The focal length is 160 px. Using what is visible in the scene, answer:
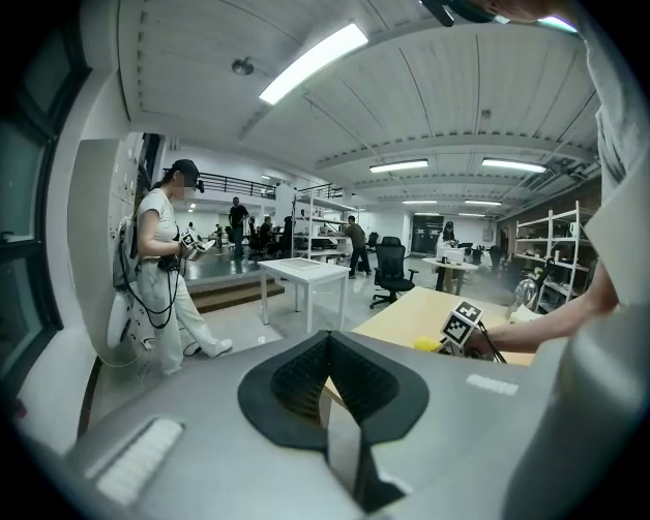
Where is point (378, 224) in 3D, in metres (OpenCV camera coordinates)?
(2.016, -1.332, 5.637)

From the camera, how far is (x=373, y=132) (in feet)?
6.812

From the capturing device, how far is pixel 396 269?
238.5 centimetres

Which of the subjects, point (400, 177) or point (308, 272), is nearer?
point (308, 272)

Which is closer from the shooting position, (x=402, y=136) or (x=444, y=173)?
(x=402, y=136)

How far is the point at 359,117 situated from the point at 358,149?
93.6 cm

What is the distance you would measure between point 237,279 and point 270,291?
705mm

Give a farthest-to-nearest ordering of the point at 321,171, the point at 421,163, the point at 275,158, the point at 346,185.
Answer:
the point at 346,185 → the point at 321,171 → the point at 275,158 → the point at 421,163

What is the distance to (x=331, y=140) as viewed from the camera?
2.422m

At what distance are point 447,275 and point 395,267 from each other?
118.6cm

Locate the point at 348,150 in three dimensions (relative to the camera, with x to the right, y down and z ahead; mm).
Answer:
(470, -2225, 2746)

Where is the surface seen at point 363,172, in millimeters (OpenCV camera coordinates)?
(1028, -2335, 3735)

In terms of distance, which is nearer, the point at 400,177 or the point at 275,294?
the point at 275,294

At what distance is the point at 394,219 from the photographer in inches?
206.04

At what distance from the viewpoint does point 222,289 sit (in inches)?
85.27

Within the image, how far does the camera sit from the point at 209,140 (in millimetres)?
1825

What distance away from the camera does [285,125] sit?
199.4 centimetres

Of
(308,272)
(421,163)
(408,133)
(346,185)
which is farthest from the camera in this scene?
(346,185)

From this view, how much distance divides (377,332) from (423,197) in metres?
5.842

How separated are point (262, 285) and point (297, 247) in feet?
7.115

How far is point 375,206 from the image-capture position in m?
5.603

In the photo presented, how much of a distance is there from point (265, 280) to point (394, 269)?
1.933 metres

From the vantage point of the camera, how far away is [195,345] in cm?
114.6
